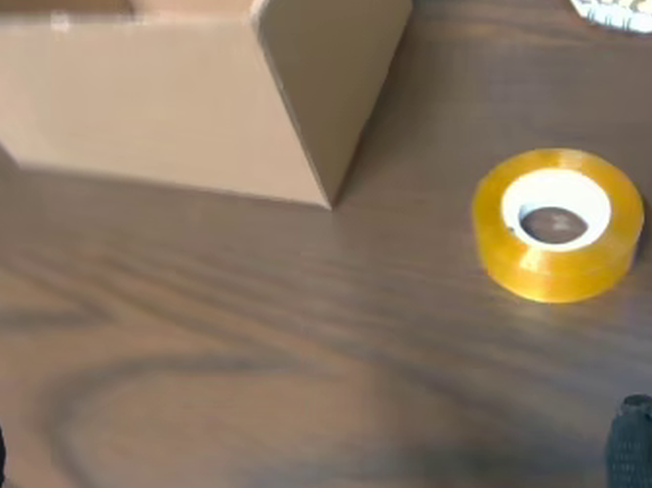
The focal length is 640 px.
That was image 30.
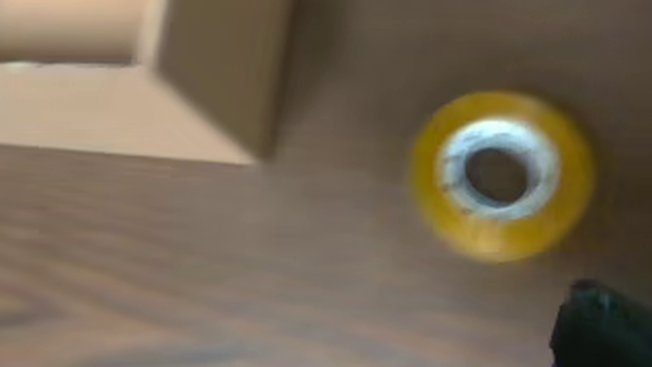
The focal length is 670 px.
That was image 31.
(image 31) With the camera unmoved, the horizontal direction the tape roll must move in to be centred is left.
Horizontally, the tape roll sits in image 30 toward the right.
